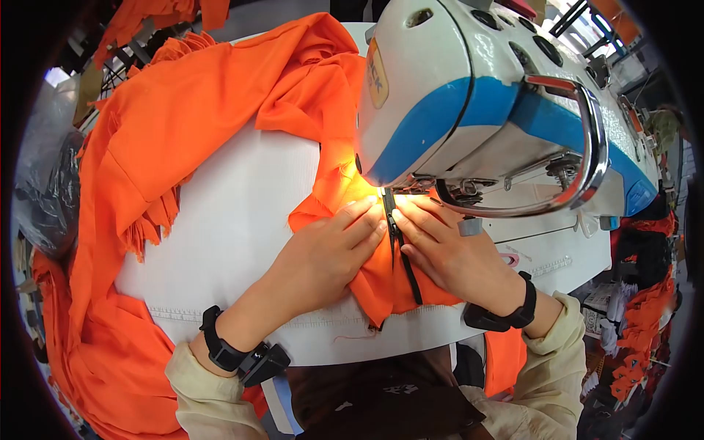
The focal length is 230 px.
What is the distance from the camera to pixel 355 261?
201mm

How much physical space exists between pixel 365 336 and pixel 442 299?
10.0cm

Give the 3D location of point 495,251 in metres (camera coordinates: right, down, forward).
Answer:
(0.144, 0.022, 0.202)

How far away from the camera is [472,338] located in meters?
0.53

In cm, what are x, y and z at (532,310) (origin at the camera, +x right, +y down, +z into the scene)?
(19.4, 8.9, 18.1)

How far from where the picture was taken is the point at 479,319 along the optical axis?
0.23 meters

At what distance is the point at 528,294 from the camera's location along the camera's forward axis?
0.19 meters

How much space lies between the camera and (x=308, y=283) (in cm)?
19.1

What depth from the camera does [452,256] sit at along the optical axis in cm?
20.1

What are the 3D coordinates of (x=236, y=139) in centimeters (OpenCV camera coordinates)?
(-16.1, -12.0, 25.4)

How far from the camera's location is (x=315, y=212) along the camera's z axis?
0.764 feet

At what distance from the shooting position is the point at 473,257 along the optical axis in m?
0.19

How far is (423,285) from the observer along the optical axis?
0.24 metres
